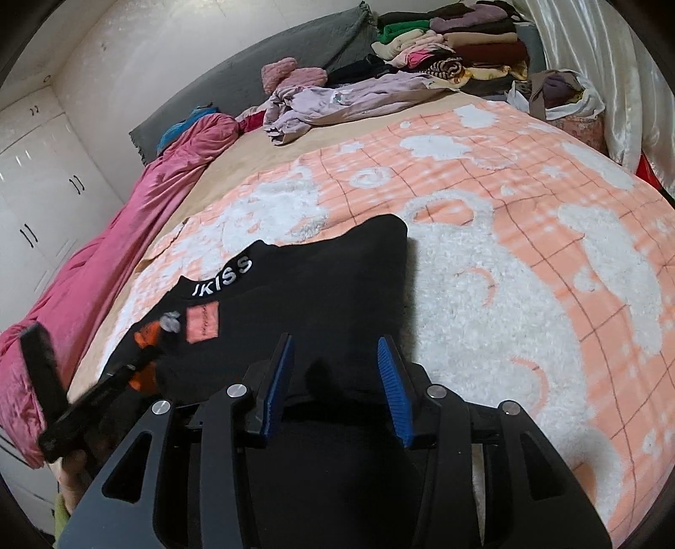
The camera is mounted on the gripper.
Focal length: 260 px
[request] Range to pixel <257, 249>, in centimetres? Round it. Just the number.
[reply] 30
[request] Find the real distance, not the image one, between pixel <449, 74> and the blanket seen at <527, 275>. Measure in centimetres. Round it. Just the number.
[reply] 142
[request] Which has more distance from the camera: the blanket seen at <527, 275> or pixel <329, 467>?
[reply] blanket seen at <527, 275>
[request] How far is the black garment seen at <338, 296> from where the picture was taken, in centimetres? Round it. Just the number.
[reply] 20
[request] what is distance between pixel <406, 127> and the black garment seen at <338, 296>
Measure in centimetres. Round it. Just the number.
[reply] 44
